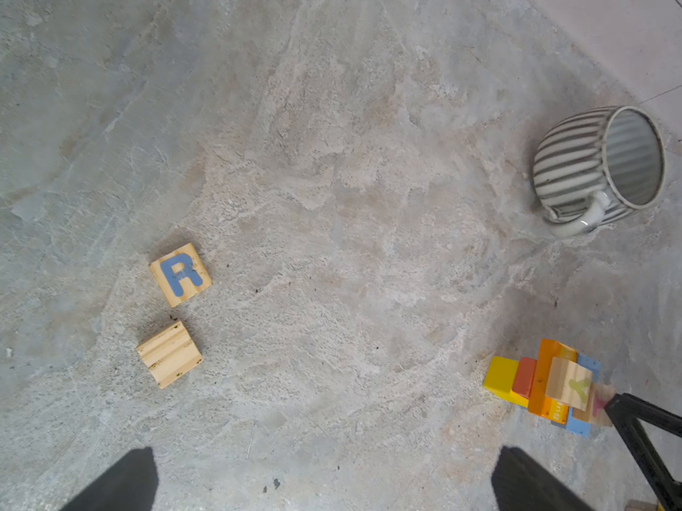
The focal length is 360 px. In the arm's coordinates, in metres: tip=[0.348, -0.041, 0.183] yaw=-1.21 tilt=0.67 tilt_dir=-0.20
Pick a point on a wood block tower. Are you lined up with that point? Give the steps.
Wood block tower: at (554, 390)
Spot straight below the gripper: (224, 359)
Error right in the image ≈ 0.239 m
Error up in the image ≈ -0.028 m
Image right, in the arm's axes = (cos(yaw), sin(yaw)) = (cos(-1.21), sin(-1.21)) = (0.353, -0.936)
Image up, in the arm's axes = (-sin(yaw), cos(yaw)) = (0.936, 0.353)
Move = error right × image right + error up × image up = 0.239 × (0.353, -0.936) + (-0.028) × (0.936, 0.353) = (0.058, -0.234) m
Target = tip + move = (0.348, -0.041) + (0.058, -0.234) = (0.406, -0.275) m
Distance to move = √(0.058² + (-0.234)²) = 0.241 m
Lined up (within 0.02 m)? 0.241 ≥ 0.02, so no
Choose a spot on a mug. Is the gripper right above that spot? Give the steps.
Mug: at (600, 166)
Spot straight below the gripper: (224, 359)
Error right in the image ≈ 0.295 m
Error up in the image ≈ 0.141 m
Image right, in the arm's axes = (cos(yaw), sin(yaw)) = (cos(-1.21), sin(-1.21)) = (0.353, -0.936)
Image up, in the arm's axes = (-sin(yaw), cos(yaw)) = (0.936, 0.353)
Move = error right × image right + error up × image up = 0.295 × (0.353, -0.936) + 0.141 × (0.936, 0.353) = (0.236, -0.226) m
Target = tip + move = (0.348, -0.041) + (0.236, -0.226) = (0.584, -0.267) m
Distance to move = √(0.236² + (-0.226)²) = 0.327 m
Lined up (within 0.02 m)? 0.327 ≥ 0.02, so no
